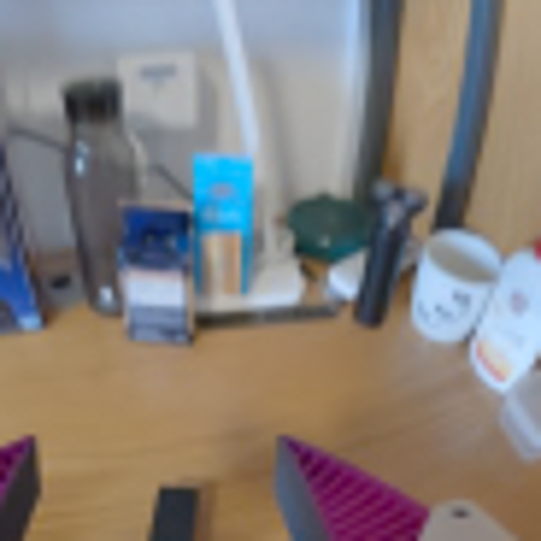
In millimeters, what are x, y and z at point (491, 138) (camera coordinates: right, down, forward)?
(250, -138, 516)

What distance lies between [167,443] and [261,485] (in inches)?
3.62

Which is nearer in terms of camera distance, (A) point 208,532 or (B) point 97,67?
(A) point 208,532

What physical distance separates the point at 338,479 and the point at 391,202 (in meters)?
0.38

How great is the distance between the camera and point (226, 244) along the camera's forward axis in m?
0.52

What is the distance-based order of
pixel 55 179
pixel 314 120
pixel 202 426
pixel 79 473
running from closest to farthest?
pixel 79 473
pixel 202 426
pixel 55 179
pixel 314 120

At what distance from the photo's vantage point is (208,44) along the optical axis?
56.9 centimetres

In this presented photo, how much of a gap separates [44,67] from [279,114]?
1.001ft

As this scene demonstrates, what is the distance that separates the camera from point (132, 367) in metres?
0.50

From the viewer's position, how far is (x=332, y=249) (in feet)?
2.07

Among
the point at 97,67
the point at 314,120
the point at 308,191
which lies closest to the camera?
the point at 97,67

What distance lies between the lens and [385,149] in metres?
0.71

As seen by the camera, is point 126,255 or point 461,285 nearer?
point 126,255

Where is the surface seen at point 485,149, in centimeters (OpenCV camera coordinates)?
(24.7, -12.8, 53.1)

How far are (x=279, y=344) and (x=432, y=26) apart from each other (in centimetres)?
40.9

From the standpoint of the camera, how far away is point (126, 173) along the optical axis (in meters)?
0.47

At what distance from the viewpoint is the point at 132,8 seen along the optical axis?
510mm

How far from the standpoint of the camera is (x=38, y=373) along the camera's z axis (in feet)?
1.56

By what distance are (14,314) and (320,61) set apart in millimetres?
487

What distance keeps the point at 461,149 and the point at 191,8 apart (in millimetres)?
345

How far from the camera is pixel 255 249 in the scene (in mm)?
583

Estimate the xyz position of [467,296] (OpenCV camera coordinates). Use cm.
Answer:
(20.6, 2.8, 50.3)

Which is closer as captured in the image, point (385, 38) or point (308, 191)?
point (385, 38)
